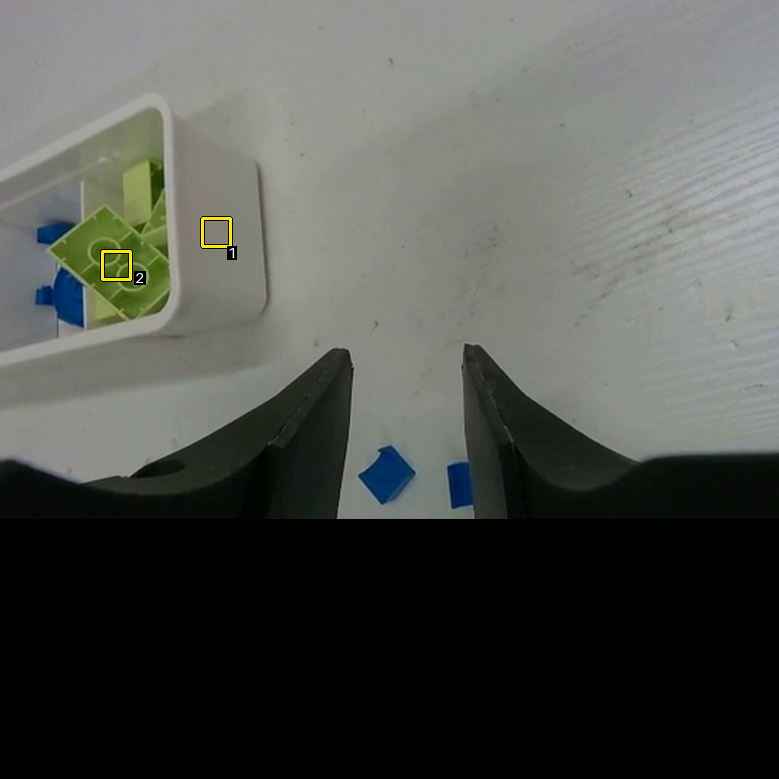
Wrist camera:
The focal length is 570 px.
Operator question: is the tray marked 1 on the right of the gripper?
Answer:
no
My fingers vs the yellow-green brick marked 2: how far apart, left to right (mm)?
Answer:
left 131 mm
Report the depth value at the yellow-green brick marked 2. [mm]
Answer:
248 mm
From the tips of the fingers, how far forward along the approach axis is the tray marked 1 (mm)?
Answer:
89 mm
